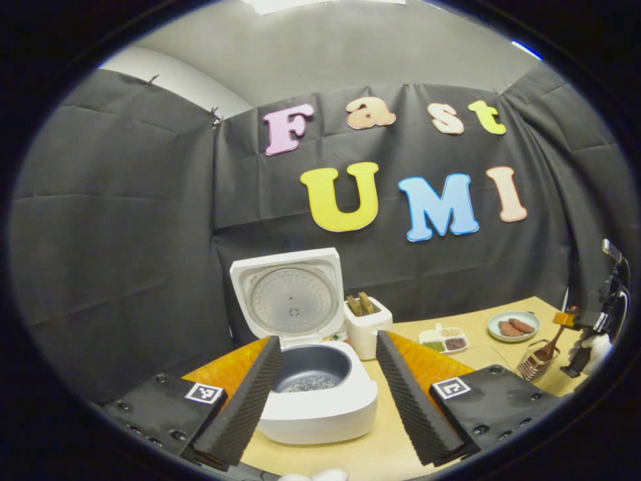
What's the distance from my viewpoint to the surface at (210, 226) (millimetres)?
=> roughly 1064 millimetres
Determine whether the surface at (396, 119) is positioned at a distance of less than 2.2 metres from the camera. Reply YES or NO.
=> YES
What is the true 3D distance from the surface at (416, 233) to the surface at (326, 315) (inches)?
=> roughly 24.2 inches
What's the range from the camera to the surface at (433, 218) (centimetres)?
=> roughly 87.1 centimetres
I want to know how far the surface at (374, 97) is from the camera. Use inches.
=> roughly 37.8 inches
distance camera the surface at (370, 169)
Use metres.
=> roughly 0.949 metres
